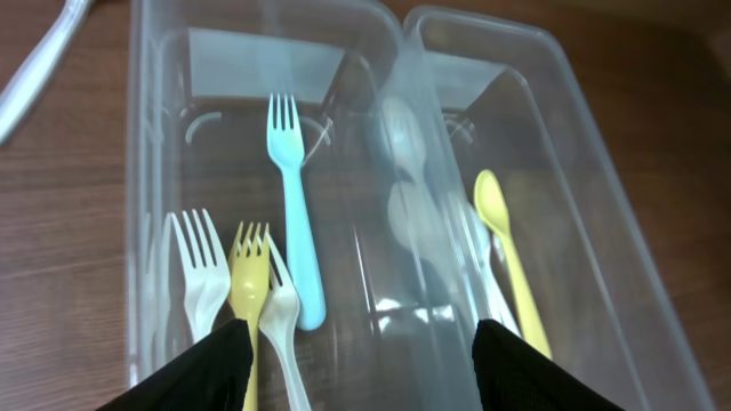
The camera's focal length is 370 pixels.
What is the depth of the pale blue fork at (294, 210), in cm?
25.6
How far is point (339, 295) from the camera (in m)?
0.245
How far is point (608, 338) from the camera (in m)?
0.321
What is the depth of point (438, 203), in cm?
22.0
